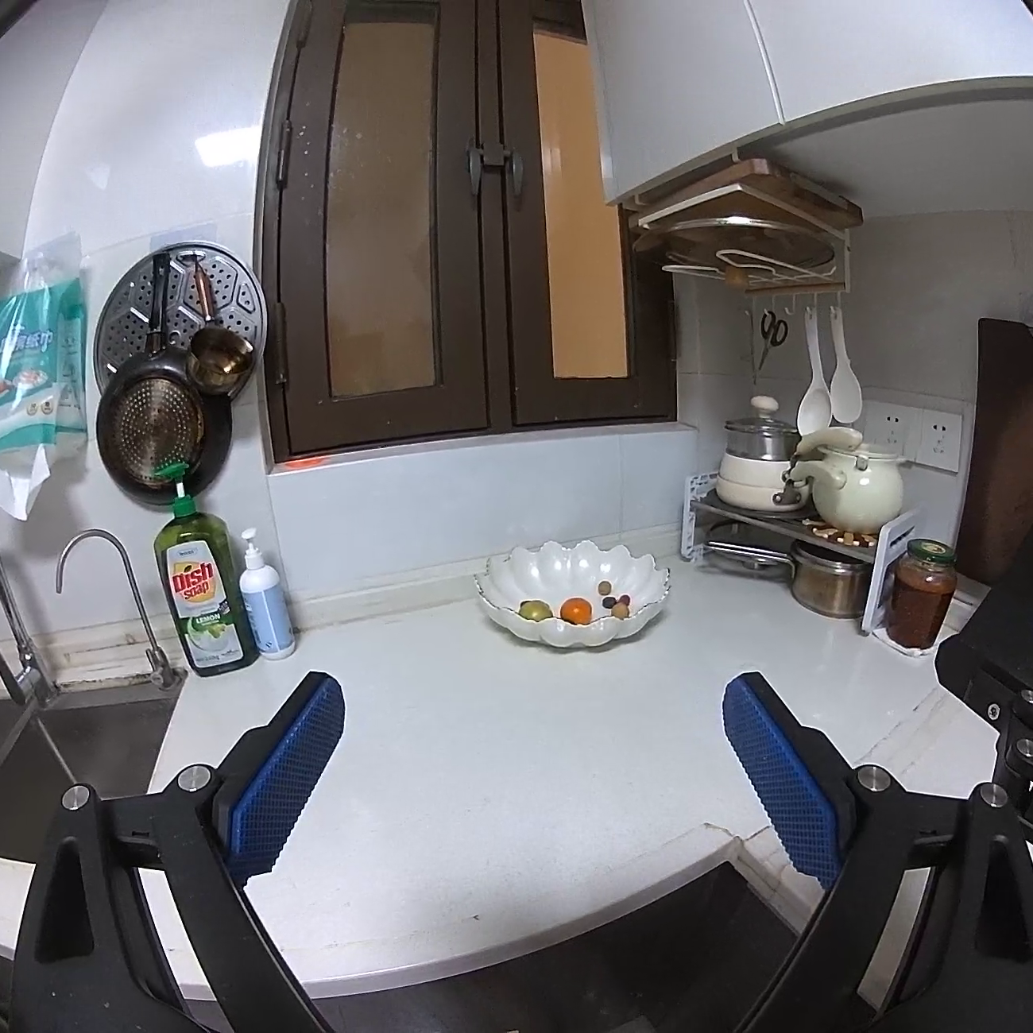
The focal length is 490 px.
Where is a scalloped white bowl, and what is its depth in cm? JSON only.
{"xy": [554, 571], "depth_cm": 82.2}
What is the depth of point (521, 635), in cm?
63.6
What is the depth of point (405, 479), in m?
0.732
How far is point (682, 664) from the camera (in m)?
0.595
